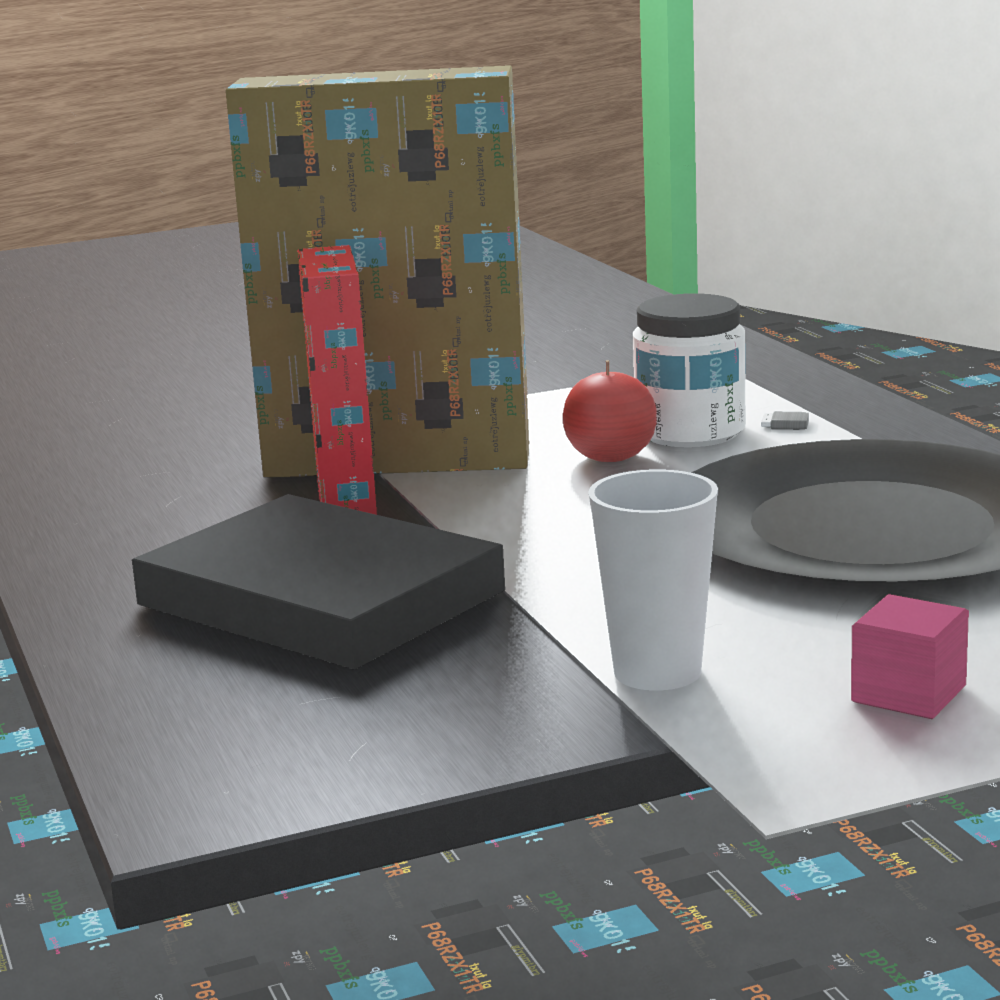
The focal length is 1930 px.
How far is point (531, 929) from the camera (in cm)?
235.4
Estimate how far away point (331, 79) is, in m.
1.30
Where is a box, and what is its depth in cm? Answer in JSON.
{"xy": [412, 251], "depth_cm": 130.9}
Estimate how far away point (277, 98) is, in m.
1.28
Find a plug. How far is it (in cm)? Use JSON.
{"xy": [786, 420], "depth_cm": 141.0}
